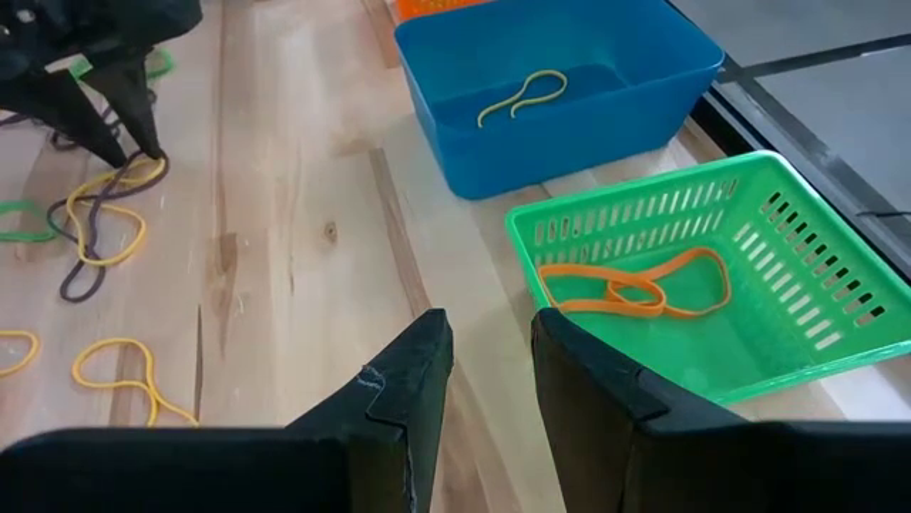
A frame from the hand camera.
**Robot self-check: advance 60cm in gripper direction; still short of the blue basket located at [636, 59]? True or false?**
false

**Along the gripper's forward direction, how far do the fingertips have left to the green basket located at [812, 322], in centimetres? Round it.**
Looks like 11cm.

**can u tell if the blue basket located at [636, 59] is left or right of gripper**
It's right for the blue basket located at [636, 59].

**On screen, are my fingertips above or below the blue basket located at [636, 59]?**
The fingertips appear below the blue basket located at [636, 59] in the image.

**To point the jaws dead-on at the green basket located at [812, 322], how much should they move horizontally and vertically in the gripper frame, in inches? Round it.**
The in-plane displacement from the gripper axis to the green basket located at [812, 322] amounts to 7in right and 2in down.

